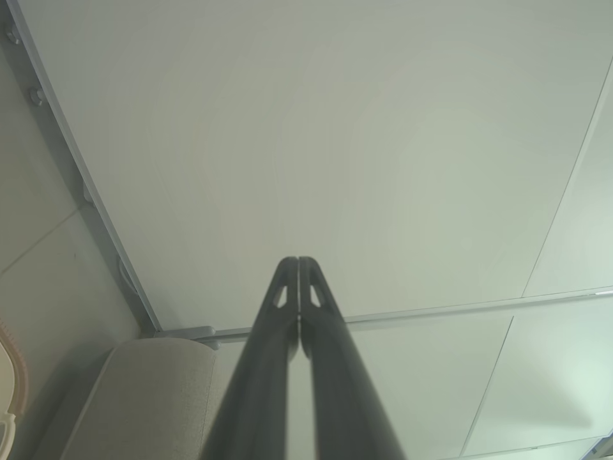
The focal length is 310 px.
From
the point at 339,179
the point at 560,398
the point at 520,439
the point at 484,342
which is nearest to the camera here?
the point at 339,179

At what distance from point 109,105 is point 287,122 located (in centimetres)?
36.1

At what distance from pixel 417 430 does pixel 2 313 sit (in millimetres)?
1565

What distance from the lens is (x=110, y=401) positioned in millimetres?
538

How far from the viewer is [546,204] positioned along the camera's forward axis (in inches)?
31.46

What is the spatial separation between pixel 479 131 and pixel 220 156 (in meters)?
0.574

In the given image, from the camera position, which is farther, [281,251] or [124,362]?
[281,251]

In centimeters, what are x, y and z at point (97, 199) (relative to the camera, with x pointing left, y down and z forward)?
(49.3, -7.3, 72.6)

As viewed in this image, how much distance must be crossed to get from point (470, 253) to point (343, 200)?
1.336 ft

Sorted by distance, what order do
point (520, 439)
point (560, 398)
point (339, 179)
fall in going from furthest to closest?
point (520, 439) → point (560, 398) → point (339, 179)

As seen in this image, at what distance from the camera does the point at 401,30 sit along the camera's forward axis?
1.875ft

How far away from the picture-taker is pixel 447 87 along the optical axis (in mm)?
633

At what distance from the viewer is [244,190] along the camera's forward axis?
0.736 metres

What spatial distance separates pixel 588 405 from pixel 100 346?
1.888m

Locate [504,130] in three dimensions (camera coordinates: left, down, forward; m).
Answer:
(-0.437, -0.221, 0.687)

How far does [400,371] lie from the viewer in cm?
116.2

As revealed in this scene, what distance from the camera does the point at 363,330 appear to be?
3.347ft

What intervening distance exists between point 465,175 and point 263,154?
47.7 cm

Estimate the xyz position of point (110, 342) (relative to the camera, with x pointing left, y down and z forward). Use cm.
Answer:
(51.7, 29.6, 81.8)

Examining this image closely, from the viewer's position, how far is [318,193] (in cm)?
75.1

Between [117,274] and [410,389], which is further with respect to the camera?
[410,389]

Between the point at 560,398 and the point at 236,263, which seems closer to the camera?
the point at 236,263

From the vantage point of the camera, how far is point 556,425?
1416 millimetres
